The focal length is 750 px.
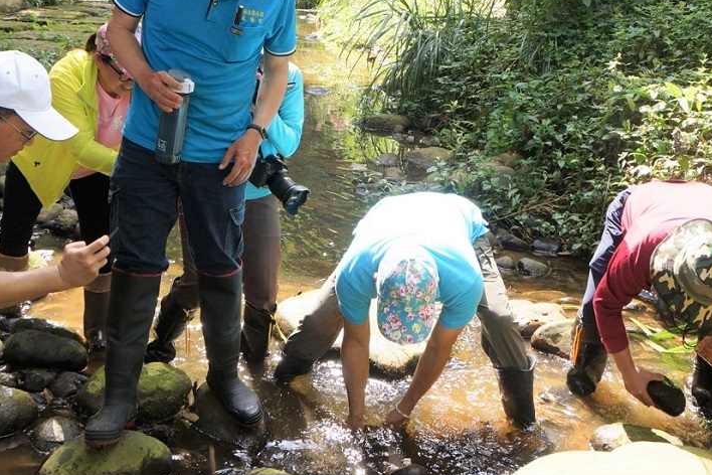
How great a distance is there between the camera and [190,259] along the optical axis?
3076 millimetres

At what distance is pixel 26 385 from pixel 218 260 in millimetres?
1053

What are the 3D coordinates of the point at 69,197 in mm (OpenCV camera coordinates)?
(-1907, -268, 4988)

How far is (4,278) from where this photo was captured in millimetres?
1846

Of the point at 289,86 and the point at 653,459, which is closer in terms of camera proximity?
the point at 653,459

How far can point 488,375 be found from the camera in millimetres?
3535

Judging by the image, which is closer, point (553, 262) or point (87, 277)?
point (87, 277)

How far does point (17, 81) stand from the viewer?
6.01ft

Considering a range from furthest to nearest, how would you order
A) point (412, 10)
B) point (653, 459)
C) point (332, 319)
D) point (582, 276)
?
point (412, 10) → point (582, 276) → point (332, 319) → point (653, 459)

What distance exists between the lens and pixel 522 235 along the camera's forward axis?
5165mm

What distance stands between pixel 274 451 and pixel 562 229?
2778 millimetres

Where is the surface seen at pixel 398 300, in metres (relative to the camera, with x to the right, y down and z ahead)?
(0.13, 0.19, 2.34)

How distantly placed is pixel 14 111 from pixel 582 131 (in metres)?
3.97

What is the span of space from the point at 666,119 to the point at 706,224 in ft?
6.59

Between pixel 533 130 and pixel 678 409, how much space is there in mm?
2804

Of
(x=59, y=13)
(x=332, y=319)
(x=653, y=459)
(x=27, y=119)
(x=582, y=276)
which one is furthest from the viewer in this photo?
(x=59, y=13)

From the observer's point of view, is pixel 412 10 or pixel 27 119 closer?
pixel 27 119

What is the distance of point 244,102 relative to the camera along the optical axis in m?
2.49

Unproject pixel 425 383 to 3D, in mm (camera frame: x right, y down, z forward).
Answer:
(261, 542, 2819)

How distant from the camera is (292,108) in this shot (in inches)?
124

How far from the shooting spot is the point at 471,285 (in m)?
2.54

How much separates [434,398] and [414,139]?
4284mm

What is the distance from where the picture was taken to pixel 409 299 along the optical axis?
91.6 inches
